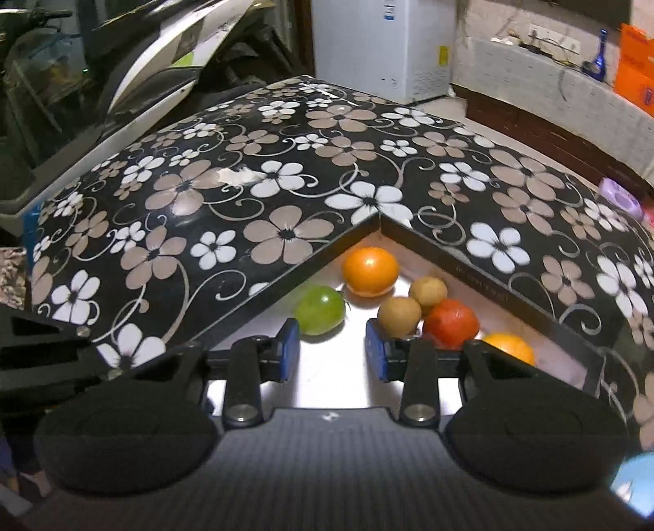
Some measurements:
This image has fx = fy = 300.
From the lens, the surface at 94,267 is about 22.9 cm away.
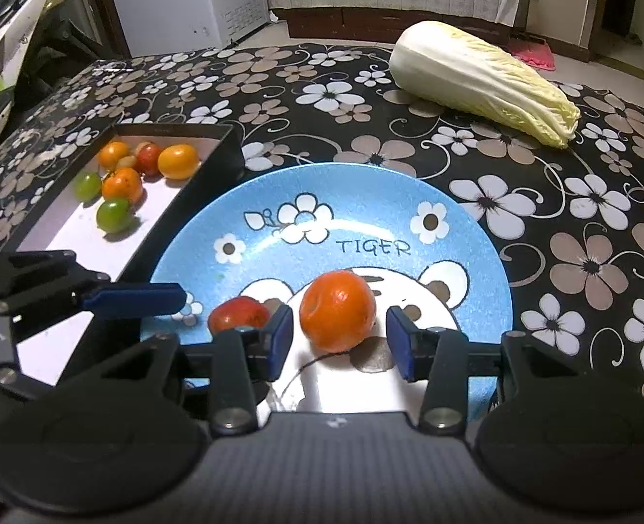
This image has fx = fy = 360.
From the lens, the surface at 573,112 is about 25.1 cm away.
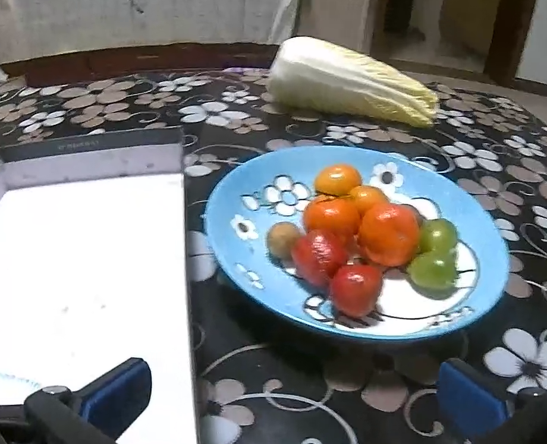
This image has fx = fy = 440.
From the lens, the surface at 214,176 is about 38.1 cm away.
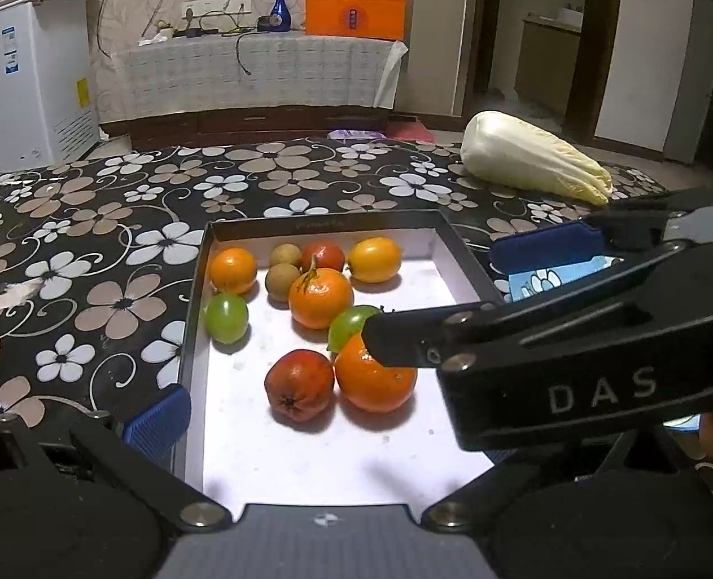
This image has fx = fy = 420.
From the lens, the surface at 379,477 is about 18.6 cm away.
